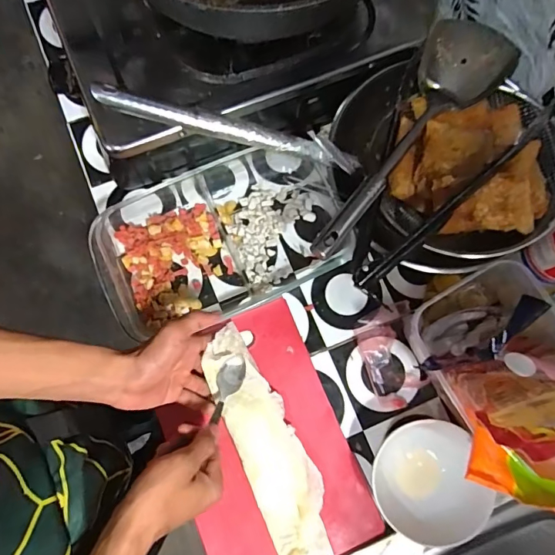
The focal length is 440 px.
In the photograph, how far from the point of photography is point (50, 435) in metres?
0.387

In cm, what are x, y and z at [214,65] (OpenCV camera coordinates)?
(-6.6, -22.1, 45.5)

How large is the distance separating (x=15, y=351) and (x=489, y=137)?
0.498 m

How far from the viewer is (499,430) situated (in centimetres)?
33.4

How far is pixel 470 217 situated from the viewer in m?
0.456

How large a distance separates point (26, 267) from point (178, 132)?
3.635ft

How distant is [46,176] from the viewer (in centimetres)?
137.6

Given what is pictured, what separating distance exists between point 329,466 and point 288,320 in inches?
6.58

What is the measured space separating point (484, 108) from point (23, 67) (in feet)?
4.768

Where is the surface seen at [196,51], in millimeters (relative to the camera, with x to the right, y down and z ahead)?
(-85, -236, 456)

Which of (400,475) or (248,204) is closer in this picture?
(400,475)

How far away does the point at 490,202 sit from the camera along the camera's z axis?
1.442 feet

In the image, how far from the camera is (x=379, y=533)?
0.465m

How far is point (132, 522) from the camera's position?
1.142ft

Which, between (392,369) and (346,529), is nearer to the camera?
(346,529)

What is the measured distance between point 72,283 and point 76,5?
0.910 meters

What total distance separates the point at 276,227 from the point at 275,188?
5.4 cm

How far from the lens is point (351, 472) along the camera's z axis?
1.579 ft

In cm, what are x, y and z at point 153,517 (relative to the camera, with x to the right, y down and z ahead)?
(-10.1, 19.4, 35.3)

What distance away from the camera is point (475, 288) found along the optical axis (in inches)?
20.53

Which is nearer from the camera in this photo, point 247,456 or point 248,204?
point 247,456
